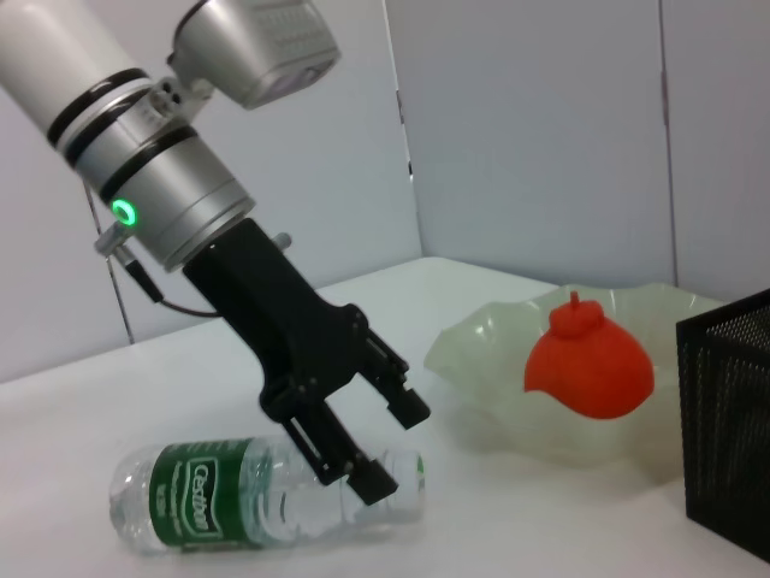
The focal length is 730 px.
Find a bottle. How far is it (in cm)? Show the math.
Position in the image: (234, 493)
Edge pixels: (109, 501), (424, 484)
Apparent span = sqrt((424 - 109)**2 + (501 - 484)**2) = 315 px
Real span ~ 18.3 cm
Depth = focal length * real span / apparent span = 730 * 18.3 / 315 = 42.4 cm
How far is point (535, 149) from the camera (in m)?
0.798
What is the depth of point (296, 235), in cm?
95.2
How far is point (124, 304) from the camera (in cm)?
85.2
